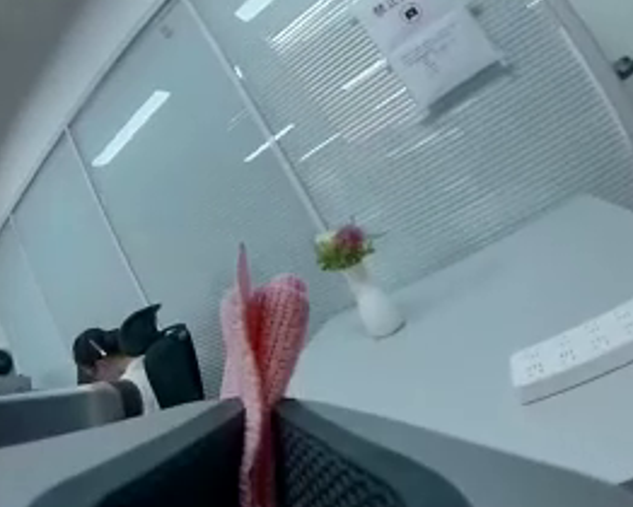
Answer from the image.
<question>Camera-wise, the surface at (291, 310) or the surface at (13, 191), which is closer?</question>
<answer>the surface at (291, 310)</answer>
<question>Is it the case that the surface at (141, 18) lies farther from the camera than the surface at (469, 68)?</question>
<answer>yes</answer>
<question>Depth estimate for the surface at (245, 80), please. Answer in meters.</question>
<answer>1.45 meters</answer>
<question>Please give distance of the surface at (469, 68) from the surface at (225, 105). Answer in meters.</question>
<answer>1.02 meters</answer>
